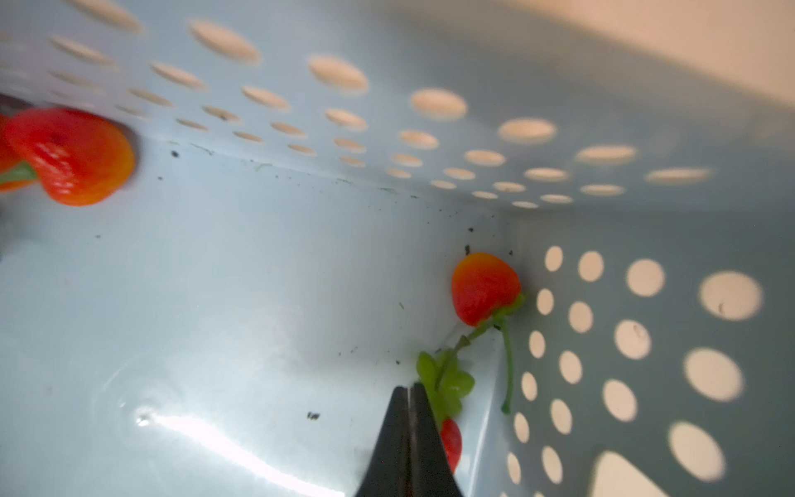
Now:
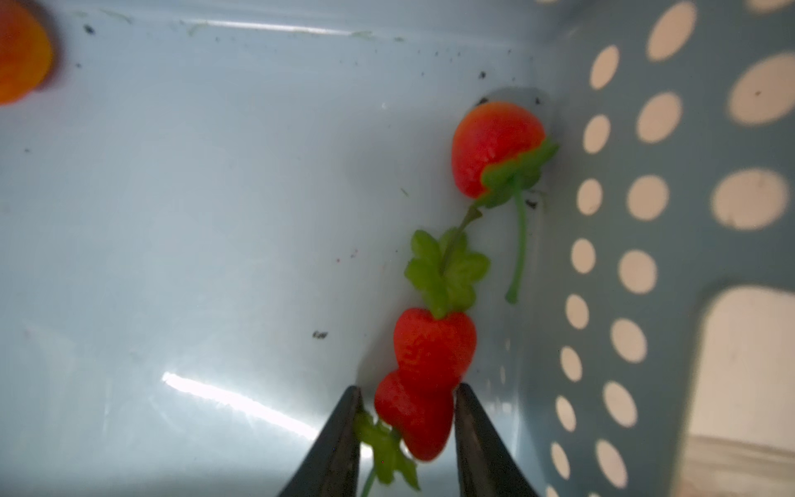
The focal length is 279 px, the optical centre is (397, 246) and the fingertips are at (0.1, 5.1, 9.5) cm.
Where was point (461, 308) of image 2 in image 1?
[450, 416]
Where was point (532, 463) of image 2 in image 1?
out of view
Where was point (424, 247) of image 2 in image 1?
[426, 368]
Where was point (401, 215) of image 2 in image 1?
[399, 323]
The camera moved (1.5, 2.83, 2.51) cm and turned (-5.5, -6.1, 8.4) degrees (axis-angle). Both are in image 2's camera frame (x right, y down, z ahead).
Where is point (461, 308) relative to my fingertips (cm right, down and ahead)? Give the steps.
In image 1: (450, 416)
Lens distortion: small, but non-square pixels can throw off triangulation
Estimated depth: about 9.1 cm
Right of the camera = (x - centre x) * depth / focal length = (461 - 397) * 9.1 / 279 = 2.1 cm
Down from the camera = (y - centre y) * depth / focal length = (308 - 246) * 9.1 / 279 = 2.0 cm
From the fingertips = (right, down, depth) - fingertips = (2.1, 2.0, 9.1) - (0.1, 5.1, 9.5) = (2.0, -3.1, -0.4) cm
Would closing now pinch that exact spot? no
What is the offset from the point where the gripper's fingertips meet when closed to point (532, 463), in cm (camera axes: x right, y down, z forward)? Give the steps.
In image 1: out of view, so can't triangulate
Estimated depth: about 9.6 cm
Right of the camera: about 4.7 cm
Down from the camera: about 7.0 cm
From the fingertips = (right, down, depth) - fingertips = (4.7, 7.0, 9.6) - (0.1, 5.1, 9.5) = (4.6, 1.9, 0.1) cm
Would closing now pinch that exact spot? maybe
